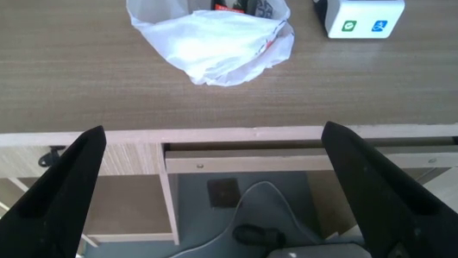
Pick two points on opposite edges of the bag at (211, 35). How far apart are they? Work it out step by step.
True span ≈ 20.1 cm
Opposite edges: (143, 35), (293, 35)
Span in the image = 293 - 143 = 150 px
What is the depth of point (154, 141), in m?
0.35
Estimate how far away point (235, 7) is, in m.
0.38
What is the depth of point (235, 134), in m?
0.34
